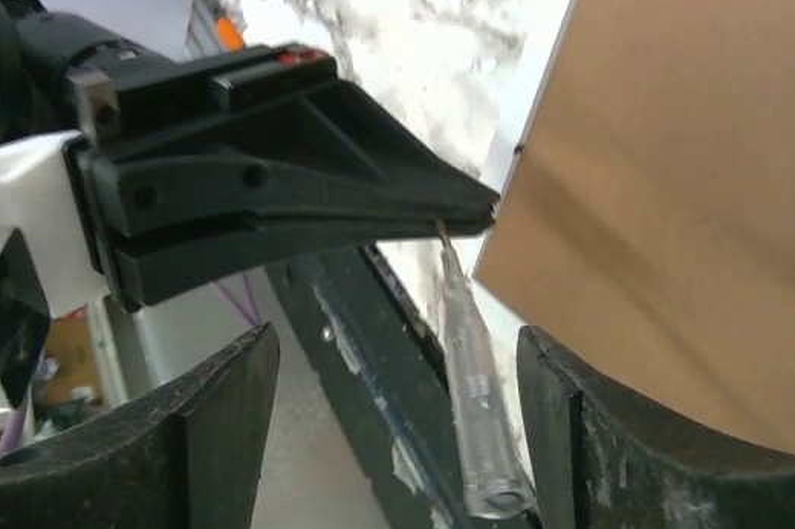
- Fingertips to the screwdriver seen at (497, 488): how far in centimeters? Use a full sentence.
- The screwdriver seen at (497, 488) lies roughly 4.5 cm from the fingertips.
